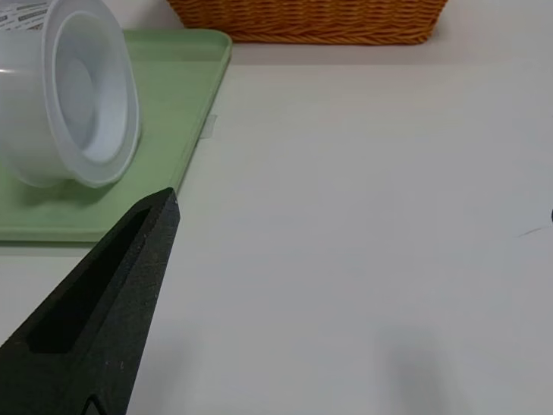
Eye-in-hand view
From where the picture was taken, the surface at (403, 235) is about 261 millimetres away.
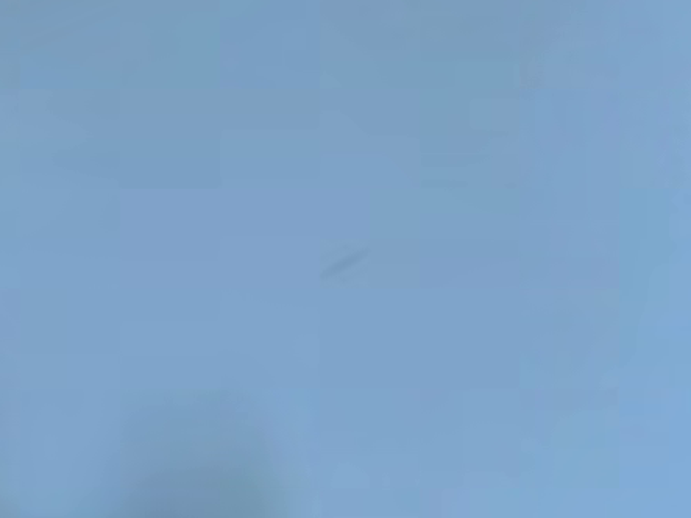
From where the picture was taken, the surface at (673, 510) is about 308 millimetres away.
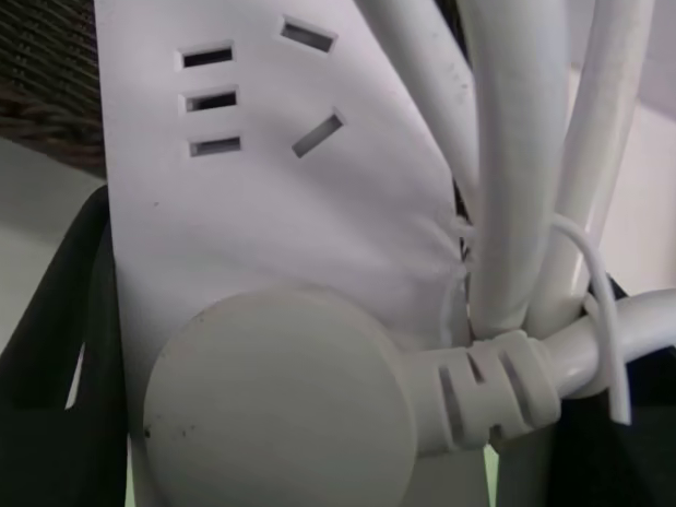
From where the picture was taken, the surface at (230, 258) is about 102 millimetres away.
